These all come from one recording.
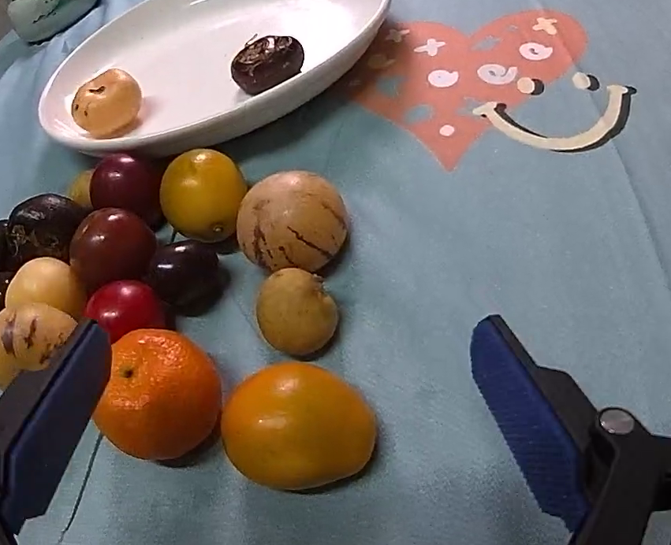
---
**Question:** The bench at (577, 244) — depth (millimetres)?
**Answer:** 160 millimetres

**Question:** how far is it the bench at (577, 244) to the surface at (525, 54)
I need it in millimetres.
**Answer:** 130 millimetres

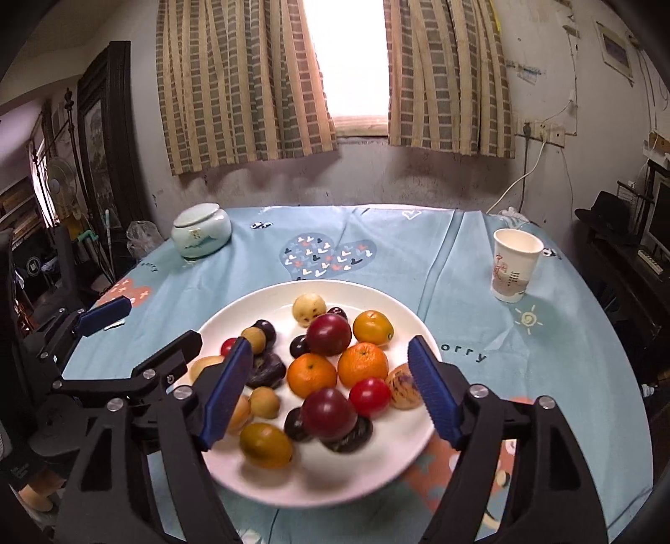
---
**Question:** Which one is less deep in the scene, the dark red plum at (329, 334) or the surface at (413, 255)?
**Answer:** the dark red plum at (329, 334)

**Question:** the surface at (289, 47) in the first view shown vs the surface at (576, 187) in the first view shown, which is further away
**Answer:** the surface at (289, 47) in the first view shown

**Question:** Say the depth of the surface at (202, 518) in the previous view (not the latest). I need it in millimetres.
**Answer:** 137 millimetres

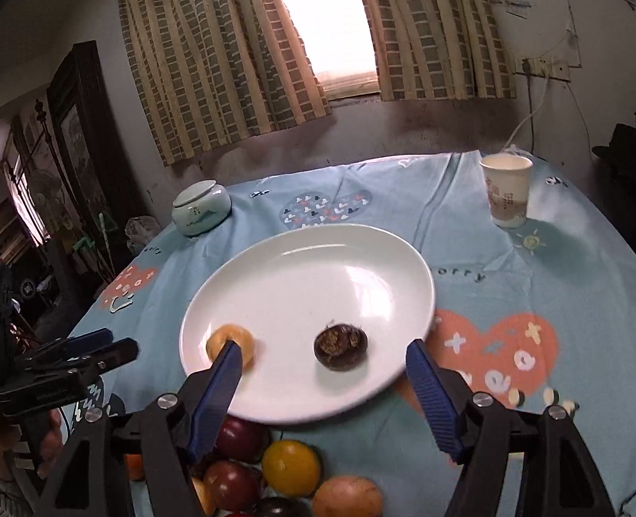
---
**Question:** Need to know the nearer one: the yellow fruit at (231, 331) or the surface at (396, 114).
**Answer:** the yellow fruit at (231, 331)

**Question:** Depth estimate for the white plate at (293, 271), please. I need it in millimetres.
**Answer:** 346 millimetres

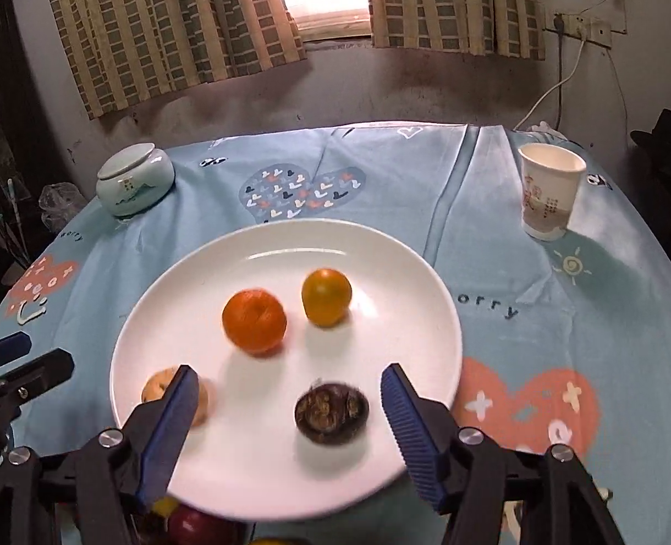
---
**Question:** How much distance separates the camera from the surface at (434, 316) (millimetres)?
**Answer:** 232 millimetres

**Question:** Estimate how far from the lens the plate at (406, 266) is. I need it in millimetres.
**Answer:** 266 millimetres

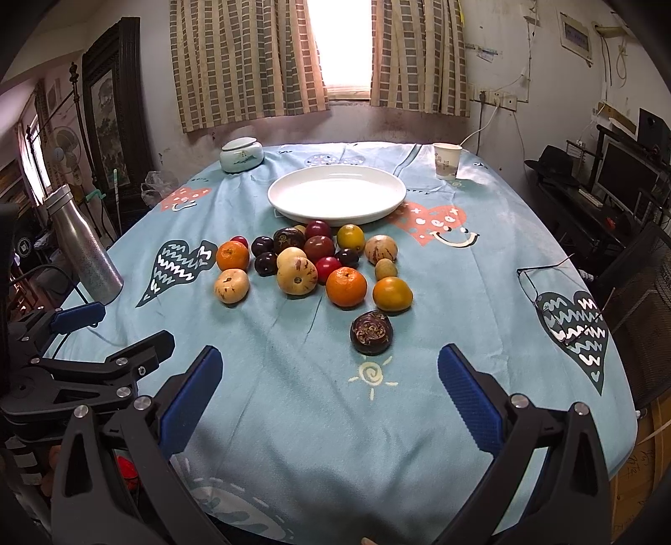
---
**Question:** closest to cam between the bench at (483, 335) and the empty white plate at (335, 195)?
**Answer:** the bench

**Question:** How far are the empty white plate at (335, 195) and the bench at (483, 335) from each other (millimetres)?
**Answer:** 369 millimetres

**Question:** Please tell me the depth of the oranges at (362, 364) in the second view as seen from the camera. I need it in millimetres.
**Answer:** 207 millimetres

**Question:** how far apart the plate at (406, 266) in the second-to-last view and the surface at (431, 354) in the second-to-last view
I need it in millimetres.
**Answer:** 79 millimetres

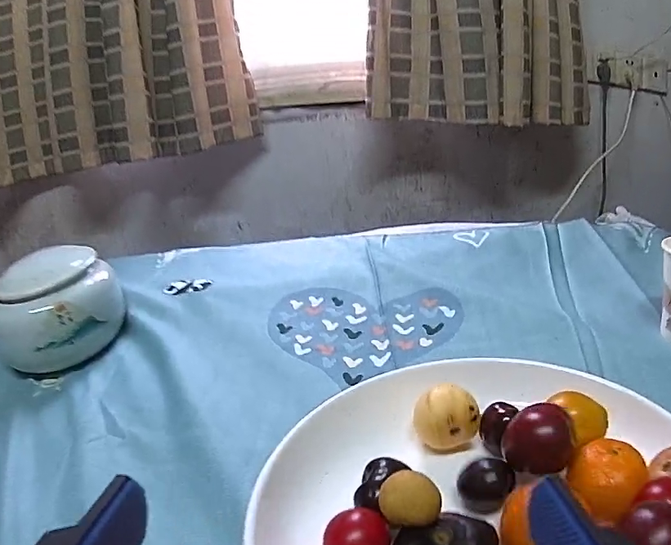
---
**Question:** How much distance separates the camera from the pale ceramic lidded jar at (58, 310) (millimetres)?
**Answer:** 375 millimetres

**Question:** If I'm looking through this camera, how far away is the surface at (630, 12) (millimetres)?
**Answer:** 932 millimetres

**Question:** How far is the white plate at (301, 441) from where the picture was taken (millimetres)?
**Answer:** 257 millimetres

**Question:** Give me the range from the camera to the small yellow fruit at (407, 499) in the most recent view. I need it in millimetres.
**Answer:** 201 millimetres

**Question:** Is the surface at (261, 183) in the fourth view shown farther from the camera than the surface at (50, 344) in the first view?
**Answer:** yes

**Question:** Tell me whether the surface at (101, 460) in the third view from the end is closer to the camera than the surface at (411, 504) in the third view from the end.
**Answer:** yes

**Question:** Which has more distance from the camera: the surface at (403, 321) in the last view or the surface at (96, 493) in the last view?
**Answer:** the surface at (403, 321) in the last view

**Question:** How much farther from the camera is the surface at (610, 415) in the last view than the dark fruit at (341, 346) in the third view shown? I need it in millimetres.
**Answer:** 63 millimetres

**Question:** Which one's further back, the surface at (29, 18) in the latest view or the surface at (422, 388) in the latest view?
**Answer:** the surface at (29, 18) in the latest view

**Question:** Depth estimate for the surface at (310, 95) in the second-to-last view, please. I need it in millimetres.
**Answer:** 1014 millimetres

